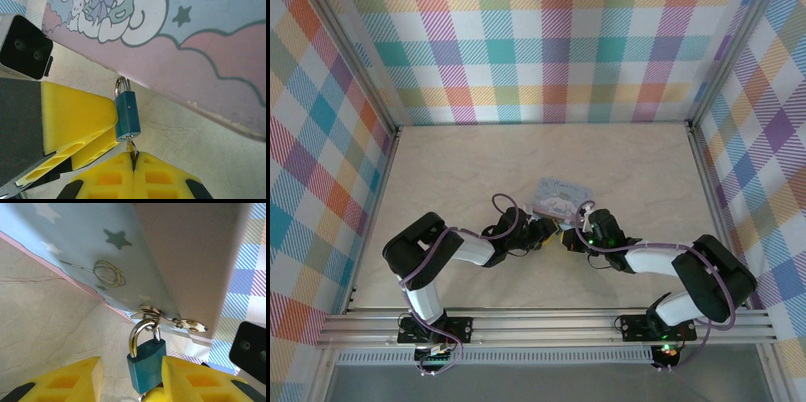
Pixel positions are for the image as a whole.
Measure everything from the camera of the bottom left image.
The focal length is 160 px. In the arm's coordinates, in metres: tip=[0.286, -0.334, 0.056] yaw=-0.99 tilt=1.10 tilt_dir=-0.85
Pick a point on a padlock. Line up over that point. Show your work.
Padlock: at (146, 362)
Spot straight below the gripper: (132, 364)
Error right in the image ≈ 0.003 m
Error up in the image ≈ 0.001 m
Image right, in the arm's axes = (cos(yaw), sin(yaw)) = (cos(-0.99), sin(-0.99)) = (0.549, -0.836)
Image up, in the arm's axes = (-sin(yaw), cos(yaw)) = (0.836, 0.549)
Move = error right × image right + error up × image up = 0.003 × (0.549, -0.836) + 0.001 × (0.836, 0.549) = (0.002, -0.002) m
Goal = tip + move = (0.286, -0.334) + (0.002, -0.002) = (0.288, -0.336) m
Distance to move = √(0.002² + (-0.002)²) = 0.003 m
Lined up before moving (within 0.02 m)? 0.003 < 0.02, so yes
